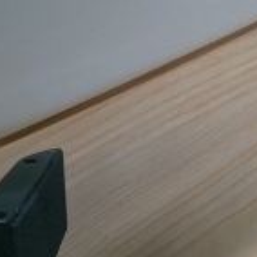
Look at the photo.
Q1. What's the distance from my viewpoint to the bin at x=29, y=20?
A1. That's 10.9 cm.

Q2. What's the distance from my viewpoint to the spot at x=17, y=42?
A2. That's 11.2 cm.

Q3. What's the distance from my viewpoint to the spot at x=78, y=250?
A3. That's 13.3 cm.

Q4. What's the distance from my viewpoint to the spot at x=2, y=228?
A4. That's 6.8 cm.

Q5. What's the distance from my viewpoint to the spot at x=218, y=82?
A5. That's 17.5 cm.

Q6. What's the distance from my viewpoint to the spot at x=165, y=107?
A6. That's 16.6 cm.

